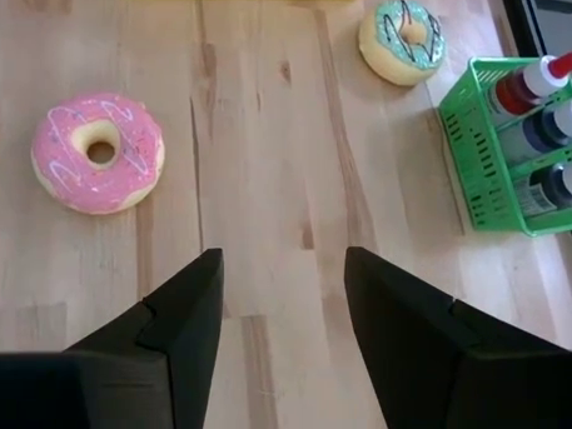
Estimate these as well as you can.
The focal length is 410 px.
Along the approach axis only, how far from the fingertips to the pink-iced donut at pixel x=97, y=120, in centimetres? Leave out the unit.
17.0
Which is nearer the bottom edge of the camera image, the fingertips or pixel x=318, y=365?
pixel x=318, y=365
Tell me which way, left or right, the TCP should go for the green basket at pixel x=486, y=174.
right
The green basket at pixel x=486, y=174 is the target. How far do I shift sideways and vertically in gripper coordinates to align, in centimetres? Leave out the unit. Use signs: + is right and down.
[17.9, 4.1]
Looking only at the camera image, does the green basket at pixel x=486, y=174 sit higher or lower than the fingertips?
higher
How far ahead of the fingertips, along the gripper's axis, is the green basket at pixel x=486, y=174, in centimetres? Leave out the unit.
22.2
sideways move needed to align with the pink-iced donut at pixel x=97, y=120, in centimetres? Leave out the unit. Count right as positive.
-11.3
